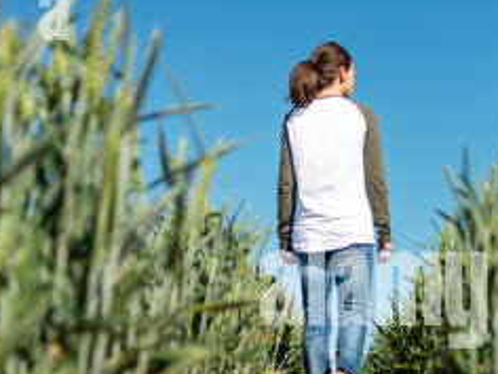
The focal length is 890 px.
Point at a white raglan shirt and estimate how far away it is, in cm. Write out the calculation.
Position in the image: (330, 176)
Opposite edges: (326, 98), (330, 250)
Size in pixels = sqrt((330 - 326)**2 + (250 - 98)**2) = 152 px
True size ~ 65.8 cm
Distance from the camera = focal length * true size / size in pixels = 890 * 65.8 / 152 = 385.3 cm
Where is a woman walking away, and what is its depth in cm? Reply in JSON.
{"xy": [330, 220], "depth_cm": 383.1}
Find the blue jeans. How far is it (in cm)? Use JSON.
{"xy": [349, 315], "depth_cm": 391.8}
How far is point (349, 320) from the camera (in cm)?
392.3
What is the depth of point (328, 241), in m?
3.842
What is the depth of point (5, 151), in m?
2.061
